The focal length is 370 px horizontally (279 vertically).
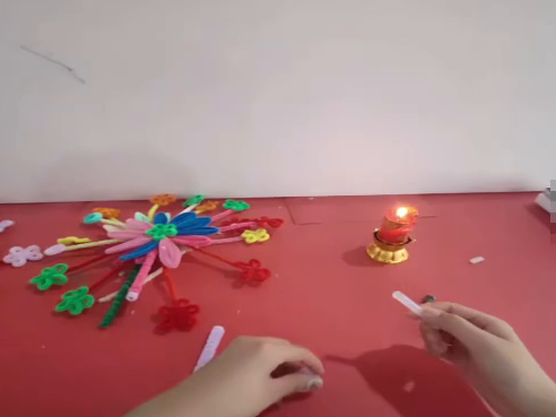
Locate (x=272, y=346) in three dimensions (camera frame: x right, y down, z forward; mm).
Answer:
(-4, 144, 281)

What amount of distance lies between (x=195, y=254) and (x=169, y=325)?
12.8 centimetres

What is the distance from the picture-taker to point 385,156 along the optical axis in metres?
0.580

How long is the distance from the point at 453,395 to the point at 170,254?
13.44 inches

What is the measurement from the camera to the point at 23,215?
0.562m

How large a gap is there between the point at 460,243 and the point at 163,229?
410 mm

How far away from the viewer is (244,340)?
0.294 m

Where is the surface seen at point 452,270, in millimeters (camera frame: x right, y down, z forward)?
(224, 106, 469)

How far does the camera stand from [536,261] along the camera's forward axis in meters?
0.482

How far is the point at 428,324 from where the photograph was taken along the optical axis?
30.4 centimetres

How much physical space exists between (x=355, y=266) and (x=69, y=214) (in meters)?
0.448

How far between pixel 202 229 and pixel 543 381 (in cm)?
38.7

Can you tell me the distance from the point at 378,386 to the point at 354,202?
376 mm

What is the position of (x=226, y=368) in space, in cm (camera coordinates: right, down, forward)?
(-3.8, 15.6, 26.3)

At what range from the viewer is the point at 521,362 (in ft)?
0.841

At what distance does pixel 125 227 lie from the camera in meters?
0.511

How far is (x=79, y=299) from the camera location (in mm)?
392

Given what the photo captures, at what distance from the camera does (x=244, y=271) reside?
0.434m
